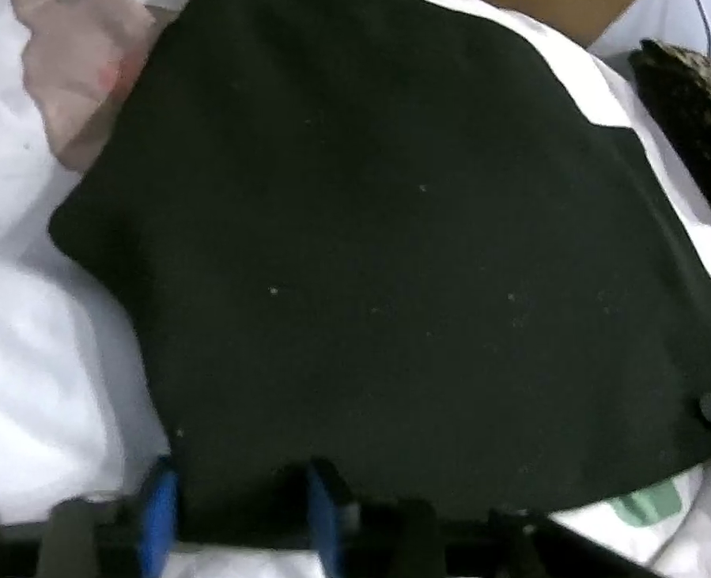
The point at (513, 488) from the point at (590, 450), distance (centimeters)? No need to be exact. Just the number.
5

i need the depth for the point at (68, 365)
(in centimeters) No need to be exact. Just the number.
15

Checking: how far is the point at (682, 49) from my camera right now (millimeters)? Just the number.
514

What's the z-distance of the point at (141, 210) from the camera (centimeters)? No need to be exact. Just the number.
17

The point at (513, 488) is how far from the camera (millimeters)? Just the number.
194

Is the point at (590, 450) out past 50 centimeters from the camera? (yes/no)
No

